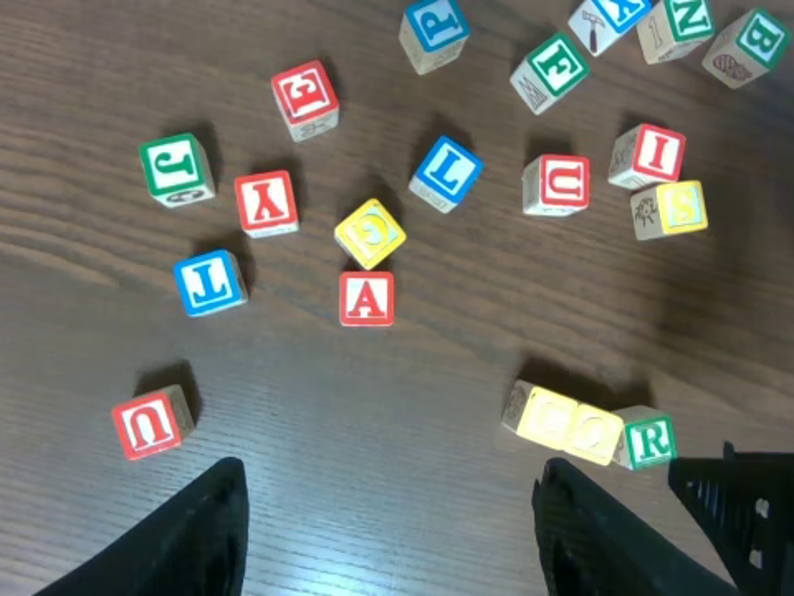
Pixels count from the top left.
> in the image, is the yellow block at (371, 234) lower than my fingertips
no
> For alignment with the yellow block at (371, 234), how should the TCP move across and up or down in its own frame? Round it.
0.01 metres left, 0.03 metres down
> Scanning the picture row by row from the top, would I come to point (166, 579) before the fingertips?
no
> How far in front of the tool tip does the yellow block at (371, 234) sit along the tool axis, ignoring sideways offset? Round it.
0.22 metres
